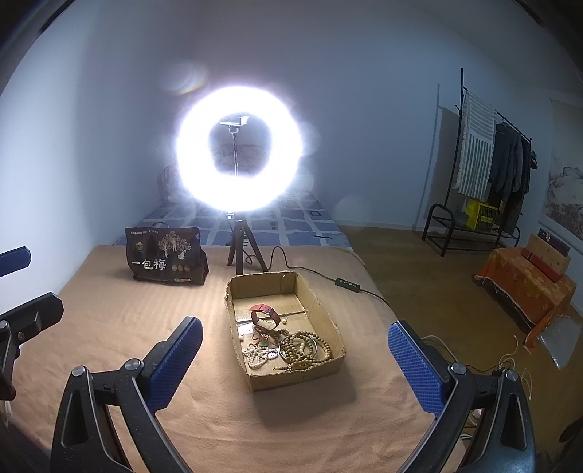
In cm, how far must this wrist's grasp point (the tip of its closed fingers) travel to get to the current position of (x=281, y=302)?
40.2

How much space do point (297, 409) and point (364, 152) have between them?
1873 millimetres

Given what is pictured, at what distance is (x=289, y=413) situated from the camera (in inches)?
11.33

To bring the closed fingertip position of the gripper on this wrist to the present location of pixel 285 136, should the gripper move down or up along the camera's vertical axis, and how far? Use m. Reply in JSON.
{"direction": "up", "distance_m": 0.278}

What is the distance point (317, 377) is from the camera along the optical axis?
34.3cm

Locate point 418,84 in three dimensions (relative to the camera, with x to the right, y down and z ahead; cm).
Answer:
(114.5, -154.5, 137.9)

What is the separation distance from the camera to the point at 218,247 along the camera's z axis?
745 mm

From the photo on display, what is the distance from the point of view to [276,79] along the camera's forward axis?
1.327 meters

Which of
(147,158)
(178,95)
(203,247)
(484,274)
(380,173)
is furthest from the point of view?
(380,173)

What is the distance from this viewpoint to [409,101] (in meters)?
1.468

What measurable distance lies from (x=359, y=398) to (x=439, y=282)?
1.278 meters

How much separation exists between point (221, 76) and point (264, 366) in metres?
1.846

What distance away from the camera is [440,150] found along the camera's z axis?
1.708 metres

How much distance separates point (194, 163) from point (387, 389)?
0.618 meters

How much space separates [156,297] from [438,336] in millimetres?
1143

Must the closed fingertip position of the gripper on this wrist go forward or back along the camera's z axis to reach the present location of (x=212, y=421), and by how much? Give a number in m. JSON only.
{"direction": "forward", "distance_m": 0.128}

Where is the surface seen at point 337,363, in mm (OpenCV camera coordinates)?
(72, 181, 332)

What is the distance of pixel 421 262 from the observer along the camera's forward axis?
1.506 m

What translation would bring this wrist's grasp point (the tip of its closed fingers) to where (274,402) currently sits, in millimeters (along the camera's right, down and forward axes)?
(-31, 206, 175)

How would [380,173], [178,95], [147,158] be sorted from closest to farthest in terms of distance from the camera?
[147,158], [178,95], [380,173]

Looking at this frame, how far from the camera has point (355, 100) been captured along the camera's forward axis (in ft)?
4.795

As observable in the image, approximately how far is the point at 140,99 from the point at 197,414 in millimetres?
1276

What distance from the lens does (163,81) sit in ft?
2.848

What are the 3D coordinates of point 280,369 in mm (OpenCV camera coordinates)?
(-22, 201, 350)

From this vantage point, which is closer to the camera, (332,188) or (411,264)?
(411,264)

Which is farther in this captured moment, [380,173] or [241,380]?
[380,173]

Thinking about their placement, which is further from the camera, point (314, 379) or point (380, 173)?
point (380, 173)
